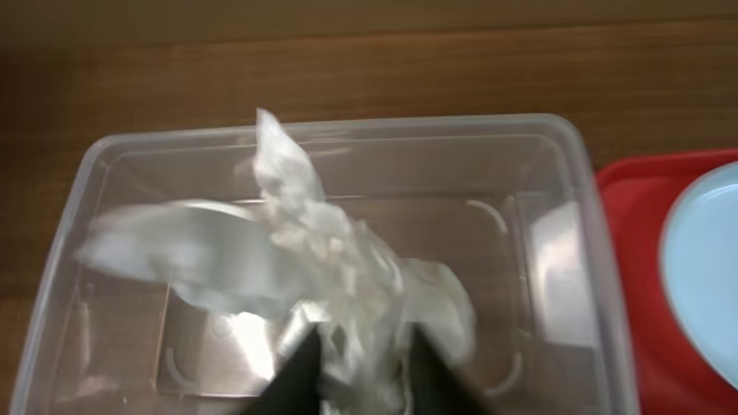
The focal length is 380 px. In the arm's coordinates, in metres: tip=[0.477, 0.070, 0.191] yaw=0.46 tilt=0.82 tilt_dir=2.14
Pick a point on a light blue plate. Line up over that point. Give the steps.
Light blue plate: at (700, 234)
Where the gripper would land: (398, 346)
Gap right in the picture ~ 0.228 m
Gap up in the picture ~ 0.078 m
Picture right, in the arm's axes = (cos(yaw), sin(yaw)) = (cos(0.46), sin(0.46)) = (0.896, 0.444)
Picture up, in the arm's axes = (-sin(yaw), cos(yaw)) = (-0.444, 0.896)
Move = gap right * picture right + gap up * picture up = 0.228 * (0.896, 0.444) + 0.078 * (-0.444, 0.896) = (0.170, 0.171) m
New position = tip + move = (0.477, 0.070) + (0.170, 0.171) = (0.647, 0.241) m
Distance to move = sqrt(0.170**2 + 0.171**2) = 0.241 m
Already lined up (within 0.02 m)? 0.241 >= 0.02, so no
